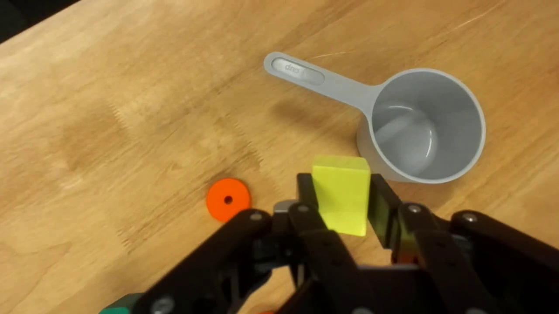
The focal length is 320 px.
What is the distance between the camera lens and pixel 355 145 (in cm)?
29.0

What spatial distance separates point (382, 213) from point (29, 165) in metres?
0.292

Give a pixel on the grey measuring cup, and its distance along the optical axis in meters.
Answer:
[449, 105], 0.261 meters

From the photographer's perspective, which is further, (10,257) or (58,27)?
(58,27)

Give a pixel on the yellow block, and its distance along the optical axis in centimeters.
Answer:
[342, 196], 15.6 centimeters

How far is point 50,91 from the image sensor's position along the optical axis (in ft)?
0.934

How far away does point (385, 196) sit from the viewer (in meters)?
0.141

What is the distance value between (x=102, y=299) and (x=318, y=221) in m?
0.230

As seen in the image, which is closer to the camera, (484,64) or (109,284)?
(109,284)

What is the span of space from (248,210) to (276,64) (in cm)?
15.0

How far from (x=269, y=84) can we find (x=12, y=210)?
0.242 metres

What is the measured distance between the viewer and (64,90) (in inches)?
11.24

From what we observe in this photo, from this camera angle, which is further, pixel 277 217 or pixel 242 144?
pixel 242 144

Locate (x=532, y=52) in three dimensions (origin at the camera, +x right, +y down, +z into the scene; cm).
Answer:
(24.6, -10.5, 31.4)

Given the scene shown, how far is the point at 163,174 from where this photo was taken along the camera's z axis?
0.910 ft

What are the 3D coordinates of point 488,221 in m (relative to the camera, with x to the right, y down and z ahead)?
(0.076, 0.023, 0.118)

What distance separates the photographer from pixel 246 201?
26.6cm

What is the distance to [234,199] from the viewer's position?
26.6cm

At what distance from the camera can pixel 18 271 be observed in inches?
10.24
